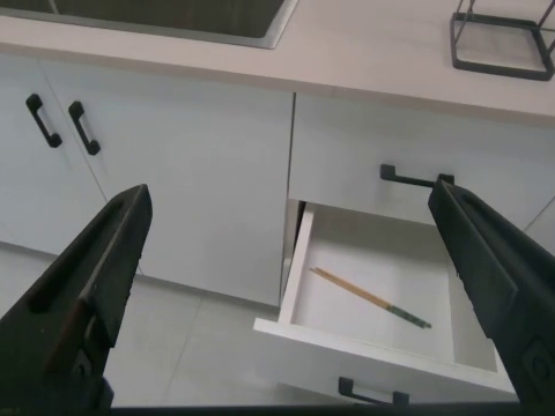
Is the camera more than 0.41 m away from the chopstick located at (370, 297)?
Yes
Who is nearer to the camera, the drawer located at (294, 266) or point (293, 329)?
point (293, 329)
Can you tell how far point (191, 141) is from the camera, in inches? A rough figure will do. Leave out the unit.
24
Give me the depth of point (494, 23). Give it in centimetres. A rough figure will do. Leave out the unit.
60
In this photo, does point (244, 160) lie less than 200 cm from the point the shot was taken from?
Yes
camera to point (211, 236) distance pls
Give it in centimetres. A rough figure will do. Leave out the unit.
83
